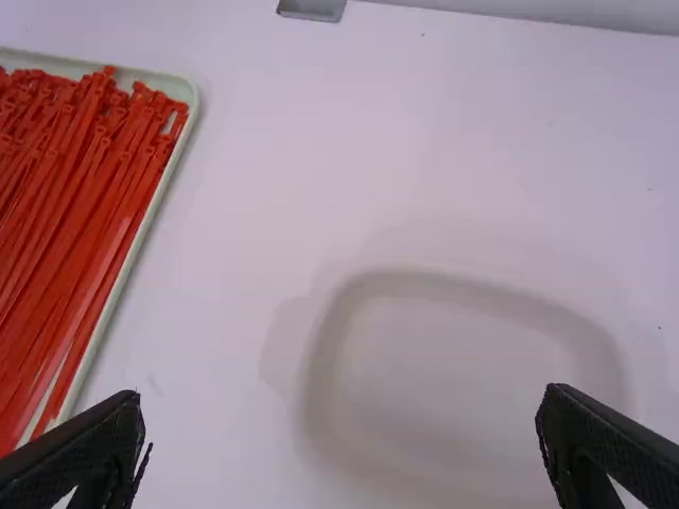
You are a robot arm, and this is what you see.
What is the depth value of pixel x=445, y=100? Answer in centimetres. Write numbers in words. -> Thirty-five centimetres
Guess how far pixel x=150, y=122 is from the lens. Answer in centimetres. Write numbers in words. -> Thirty-five centimetres
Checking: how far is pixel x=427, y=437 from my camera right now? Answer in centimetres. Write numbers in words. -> Twenty-seven centimetres
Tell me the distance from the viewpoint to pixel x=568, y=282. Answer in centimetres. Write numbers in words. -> Twenty-nine centimetres
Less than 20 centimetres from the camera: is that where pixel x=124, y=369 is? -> No
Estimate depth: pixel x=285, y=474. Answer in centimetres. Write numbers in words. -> Twenty-seven centimetres
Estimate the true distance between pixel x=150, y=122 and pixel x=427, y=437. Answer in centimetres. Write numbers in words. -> Thirty-three centimetres
